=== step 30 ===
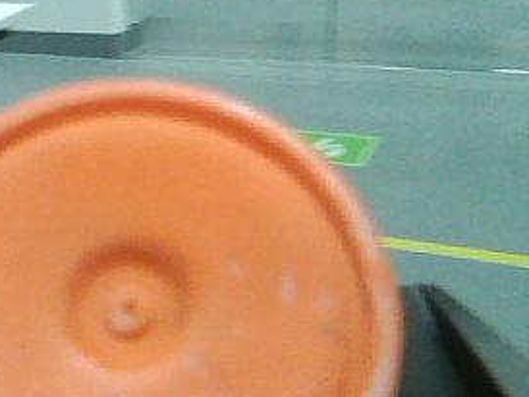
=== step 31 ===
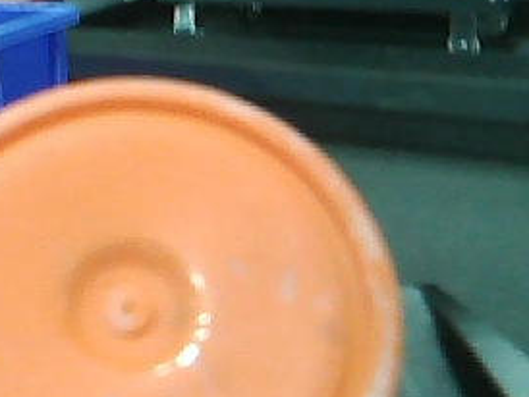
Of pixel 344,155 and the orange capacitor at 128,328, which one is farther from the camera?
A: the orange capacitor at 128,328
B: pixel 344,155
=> B
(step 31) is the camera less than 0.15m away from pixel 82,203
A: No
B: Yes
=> B
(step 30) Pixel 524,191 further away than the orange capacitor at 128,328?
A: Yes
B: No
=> A
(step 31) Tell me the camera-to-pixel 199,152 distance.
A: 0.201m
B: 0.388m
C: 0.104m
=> C
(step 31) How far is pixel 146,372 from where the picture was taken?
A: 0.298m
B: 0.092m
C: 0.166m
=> B
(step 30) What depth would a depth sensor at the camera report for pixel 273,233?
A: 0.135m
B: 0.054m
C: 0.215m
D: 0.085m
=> D
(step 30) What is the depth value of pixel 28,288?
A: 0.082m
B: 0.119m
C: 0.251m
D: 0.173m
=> A
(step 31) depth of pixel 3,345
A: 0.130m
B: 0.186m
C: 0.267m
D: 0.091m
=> D
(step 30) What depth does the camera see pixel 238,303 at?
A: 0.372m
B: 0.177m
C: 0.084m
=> C
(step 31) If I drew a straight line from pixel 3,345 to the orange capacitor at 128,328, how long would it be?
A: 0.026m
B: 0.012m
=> B
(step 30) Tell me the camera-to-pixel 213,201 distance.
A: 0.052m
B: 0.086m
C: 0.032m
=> B
